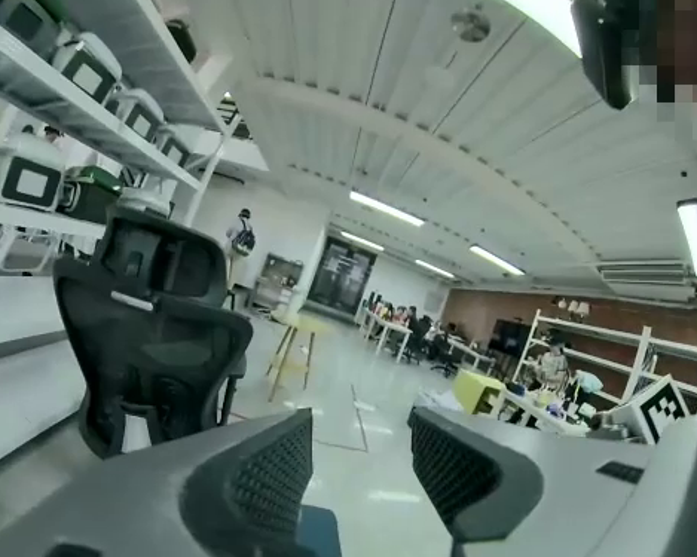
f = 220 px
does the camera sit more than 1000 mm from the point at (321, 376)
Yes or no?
Yes
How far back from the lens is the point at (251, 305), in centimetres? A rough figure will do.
It's roughly 461 cm from the lens.
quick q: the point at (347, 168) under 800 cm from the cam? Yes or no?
Yes
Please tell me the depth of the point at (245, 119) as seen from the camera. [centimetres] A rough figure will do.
Approximately 244 cm.
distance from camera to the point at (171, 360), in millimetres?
About 469 mm from the camera.
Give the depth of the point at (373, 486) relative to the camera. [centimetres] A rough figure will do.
110 cm or so.
